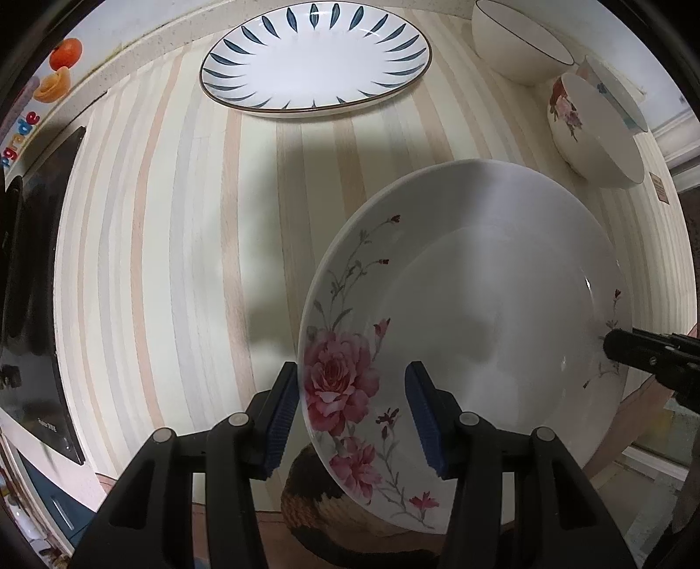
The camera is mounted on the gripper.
The range from the camera to the surface at column 426, row 140 is eighteen centimetres.
The direct distance between the surface at column 213, row 212 and the surface at column 164, row 183 works out to seven centimetres.
In camera coordinates, the surface at column 213, row 212 has a depth of seventeen centimetres.
Looking through the camera, the surface at column 164, row 183 is about seventeen centimetres away.
Looking at the surface at column 364, row 167 and the surface at column 267, row 461, the camera sits closer to the surface at column 267, row 461.
Of the surface at column 380, row 181 and the surface at column 259, row 422, the camera is closer to the surface at column 259, row 422.
As the crow flies, the surface at column 426, row 140 to the surface at column 267, row 461 is twenty-two centimetres.
